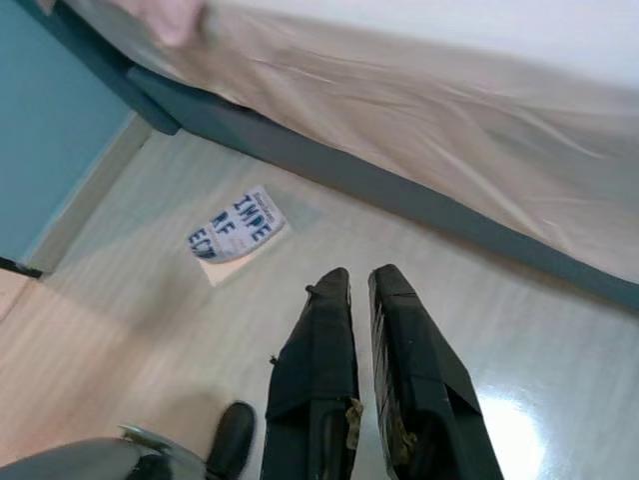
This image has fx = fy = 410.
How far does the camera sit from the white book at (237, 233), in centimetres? 81.8
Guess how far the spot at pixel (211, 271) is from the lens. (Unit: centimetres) 80.5
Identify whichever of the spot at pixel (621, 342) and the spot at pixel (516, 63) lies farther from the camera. spot at pixel (621, 342)
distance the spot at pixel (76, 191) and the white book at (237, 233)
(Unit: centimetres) 42.7
